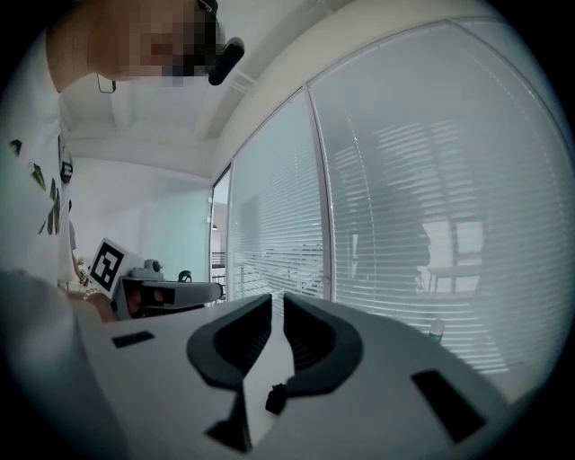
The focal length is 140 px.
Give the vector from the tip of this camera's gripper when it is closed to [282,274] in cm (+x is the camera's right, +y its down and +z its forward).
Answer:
(-1.4, 21.4, 64.6)

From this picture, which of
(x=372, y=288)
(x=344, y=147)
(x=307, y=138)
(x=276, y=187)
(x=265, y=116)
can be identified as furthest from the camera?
(x=265, y=116)

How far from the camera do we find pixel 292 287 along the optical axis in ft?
2.259

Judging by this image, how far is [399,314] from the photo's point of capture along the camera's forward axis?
327mm

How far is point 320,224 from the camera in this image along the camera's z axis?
0.599m

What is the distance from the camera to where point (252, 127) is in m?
1.235

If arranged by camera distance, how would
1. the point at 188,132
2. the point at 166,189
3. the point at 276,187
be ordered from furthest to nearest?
the point at 188,132 → the point at 166,189 → the point at 276,187

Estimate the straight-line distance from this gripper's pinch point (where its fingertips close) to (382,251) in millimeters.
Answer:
448

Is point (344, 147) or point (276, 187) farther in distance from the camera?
point (276, 187)

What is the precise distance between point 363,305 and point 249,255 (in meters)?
0.844

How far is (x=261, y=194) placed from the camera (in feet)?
3.214

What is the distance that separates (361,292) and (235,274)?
3.566ft

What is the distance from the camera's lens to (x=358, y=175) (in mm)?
479

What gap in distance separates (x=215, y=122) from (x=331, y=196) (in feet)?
9.417

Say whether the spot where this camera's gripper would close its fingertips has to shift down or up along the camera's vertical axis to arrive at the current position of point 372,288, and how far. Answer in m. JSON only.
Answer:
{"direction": "down", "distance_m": 0.163}

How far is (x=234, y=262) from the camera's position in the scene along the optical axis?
4.004ft

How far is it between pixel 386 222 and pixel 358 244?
5.04 inches

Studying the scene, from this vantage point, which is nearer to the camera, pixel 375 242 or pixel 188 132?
pixel 375 242

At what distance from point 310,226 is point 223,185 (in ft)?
6.502

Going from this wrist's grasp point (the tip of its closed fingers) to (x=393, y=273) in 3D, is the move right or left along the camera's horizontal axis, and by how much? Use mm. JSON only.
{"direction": "right", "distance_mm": 360}

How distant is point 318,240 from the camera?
1.965 feet

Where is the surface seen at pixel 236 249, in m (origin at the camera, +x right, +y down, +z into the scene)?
(-0.461, 0.198, 1.213)

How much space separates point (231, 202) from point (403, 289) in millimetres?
1527

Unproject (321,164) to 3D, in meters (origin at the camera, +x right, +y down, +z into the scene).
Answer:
(0.171, -0.309, 0.615)

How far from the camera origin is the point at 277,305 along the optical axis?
2.483 feet

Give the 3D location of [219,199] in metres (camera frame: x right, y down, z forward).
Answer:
(-1.212, -0.515, 2.298)

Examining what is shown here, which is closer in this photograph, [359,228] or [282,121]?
[359,228]
